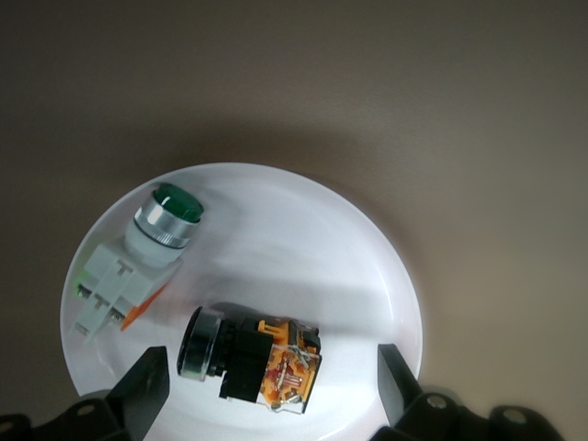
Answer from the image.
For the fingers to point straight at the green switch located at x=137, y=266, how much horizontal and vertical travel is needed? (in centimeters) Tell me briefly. That's 5.9 cm left and 4.0 cm up.
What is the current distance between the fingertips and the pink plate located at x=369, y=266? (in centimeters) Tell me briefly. The gap is 6.4 cm.
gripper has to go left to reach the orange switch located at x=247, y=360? yes
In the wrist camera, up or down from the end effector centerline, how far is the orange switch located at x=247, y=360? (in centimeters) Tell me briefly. 0.7 cm down in the tool frame.
